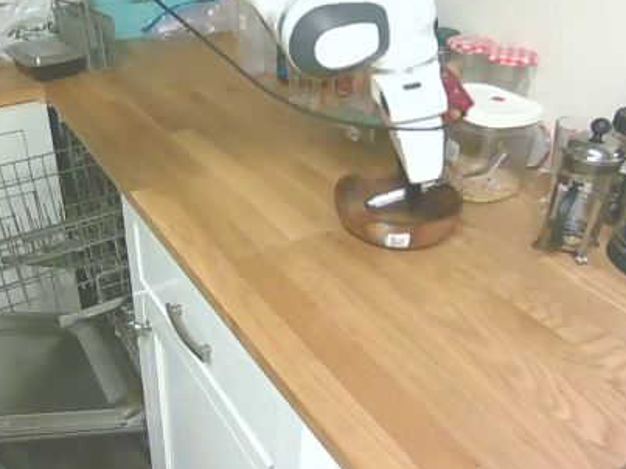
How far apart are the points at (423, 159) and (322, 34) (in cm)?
18.1
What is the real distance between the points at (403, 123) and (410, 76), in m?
0.054
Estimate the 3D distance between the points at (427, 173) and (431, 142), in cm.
3.8
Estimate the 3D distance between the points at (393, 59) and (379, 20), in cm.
6.1
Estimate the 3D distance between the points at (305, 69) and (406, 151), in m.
0.145
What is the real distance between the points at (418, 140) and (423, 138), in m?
0.005
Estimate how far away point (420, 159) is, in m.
0.674
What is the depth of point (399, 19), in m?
0.636
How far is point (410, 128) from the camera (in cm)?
66.4
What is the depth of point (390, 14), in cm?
63.3
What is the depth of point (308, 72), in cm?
65.1
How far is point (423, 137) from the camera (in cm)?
66.2
